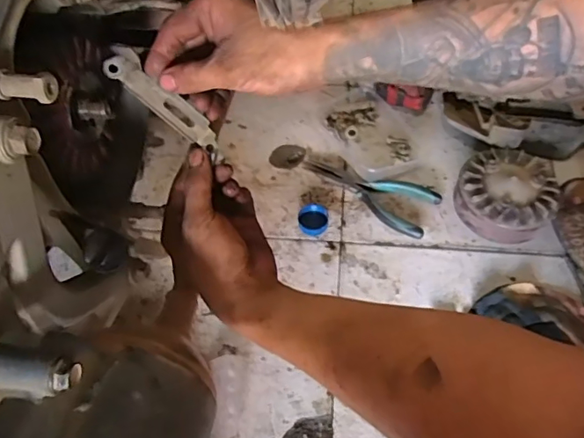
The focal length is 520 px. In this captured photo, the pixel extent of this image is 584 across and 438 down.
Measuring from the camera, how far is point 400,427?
258 millimetres

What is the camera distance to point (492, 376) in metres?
0.23

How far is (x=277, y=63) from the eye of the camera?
1.173ft

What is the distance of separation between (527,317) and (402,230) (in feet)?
0.60

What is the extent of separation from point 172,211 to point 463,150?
0.50 metres

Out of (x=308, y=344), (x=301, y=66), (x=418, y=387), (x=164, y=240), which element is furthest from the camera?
(x=164, y=240)

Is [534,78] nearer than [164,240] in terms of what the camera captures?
Yes

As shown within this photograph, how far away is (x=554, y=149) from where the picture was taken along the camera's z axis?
28.70 inches

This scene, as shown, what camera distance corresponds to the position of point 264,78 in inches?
14.25

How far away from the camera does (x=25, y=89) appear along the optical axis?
267 millimetres

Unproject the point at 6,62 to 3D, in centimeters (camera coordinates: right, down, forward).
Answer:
(-15.3, -8.4, 28.5)

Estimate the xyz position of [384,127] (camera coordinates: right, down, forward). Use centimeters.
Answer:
(14.4, -14.3, 80.3)

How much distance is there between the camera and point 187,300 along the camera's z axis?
41.1cm

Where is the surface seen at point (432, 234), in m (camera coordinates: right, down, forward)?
(0.187, 0.020, 0.685)

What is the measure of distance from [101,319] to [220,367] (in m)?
0.19

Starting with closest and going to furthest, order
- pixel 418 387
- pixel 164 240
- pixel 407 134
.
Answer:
pixel 418 387 < pixel 164 240 < pixel 407 134

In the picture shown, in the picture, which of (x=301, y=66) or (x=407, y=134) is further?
(x=407, y=134)

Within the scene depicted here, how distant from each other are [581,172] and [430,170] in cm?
22.6

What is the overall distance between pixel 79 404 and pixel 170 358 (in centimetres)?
5.5

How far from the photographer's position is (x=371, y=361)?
0.922 feet

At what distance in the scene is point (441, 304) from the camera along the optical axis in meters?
0.63

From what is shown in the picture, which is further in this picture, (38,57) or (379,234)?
(379,234)

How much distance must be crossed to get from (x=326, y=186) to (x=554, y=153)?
0.33m
